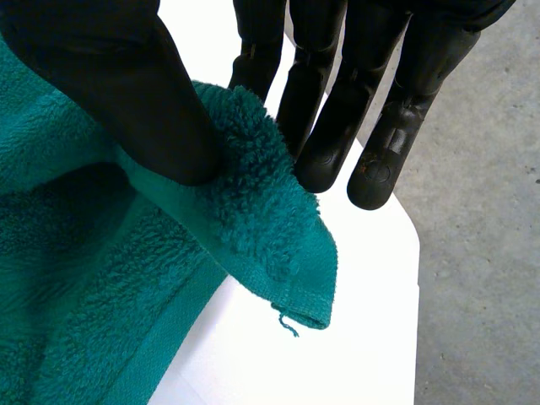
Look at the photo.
[request] What's the depth of pixel (411, 340) in this frame (inches)? Leave out the unit.
[reply] 15.9
[request] What's the depth of pixel (336, 323) in this frame (inches)? Leave out the unit.
[reply] 12.2
[request] What's the depth of pixel (459, 83) in this frame (inches)? Leave out the unit.
[reply] 21.0
[request] What's the depth of pixel (467, 342) in this frame (inches)? Leave out the unit.
[reply] 28.4
